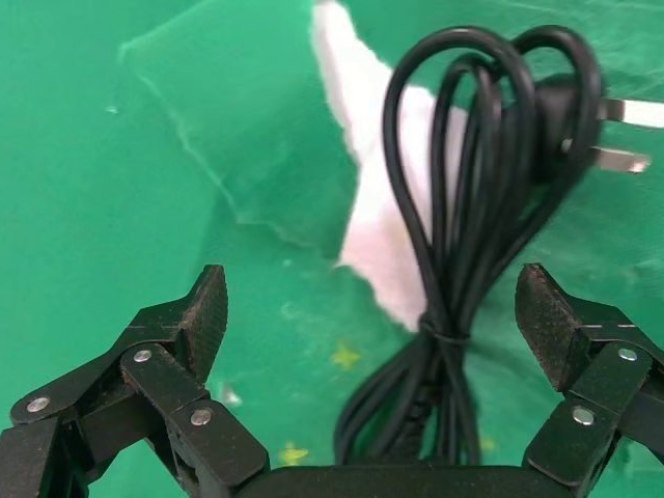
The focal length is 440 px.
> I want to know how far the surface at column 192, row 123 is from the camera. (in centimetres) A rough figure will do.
19
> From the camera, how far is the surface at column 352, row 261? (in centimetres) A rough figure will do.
19
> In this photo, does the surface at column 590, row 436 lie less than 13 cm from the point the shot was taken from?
yes
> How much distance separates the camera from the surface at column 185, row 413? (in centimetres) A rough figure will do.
9
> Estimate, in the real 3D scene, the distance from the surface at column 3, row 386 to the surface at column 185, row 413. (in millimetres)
205
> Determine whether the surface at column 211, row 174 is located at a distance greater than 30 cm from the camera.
no
